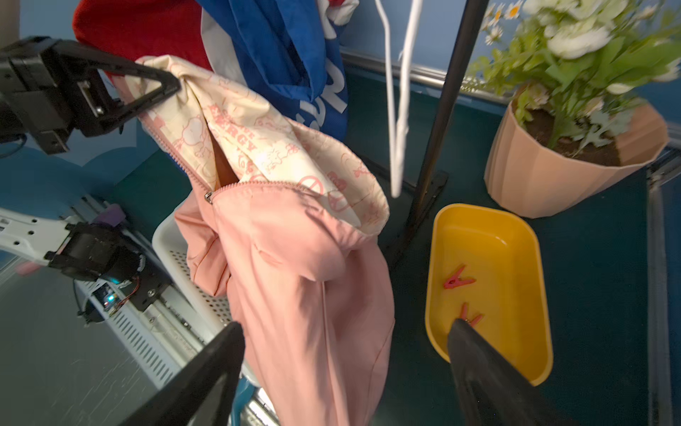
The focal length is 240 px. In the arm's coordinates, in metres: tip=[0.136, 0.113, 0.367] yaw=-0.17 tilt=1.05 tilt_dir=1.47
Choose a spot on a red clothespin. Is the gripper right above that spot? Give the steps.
Red clothespin: pixel (455, 281)
Going straight down, the gripper lands at: (360, 358)
Offset right in the picture: about 0.168 m
Offset up in the picture: about 0.121 m
Picture right, in the arm's axes = (cos(yaw), sin(yaw)) = (cos(-0.17), sin(-0.17)) = (0.986, -0.169)
Picture up, in the arm's axes = (-sin(yaw), cos(yaw)) = (0.169, 0.986)
Move = offset right * picture right + offset up * picture up = 0.168 * (0.986, -0.169) + 0.121 * (0.169, 0.986) = (0.186, 0.091) m
New position = tip + move = (0.136, 0.113) + (0.186, 0.091) = (0.322, 0.204) m
Length of the move = sqrt(0.186^2 + 0.091^2) = 0.207 m
Lined up (within 0.02 m)? 0.207 >= 0.02, so no
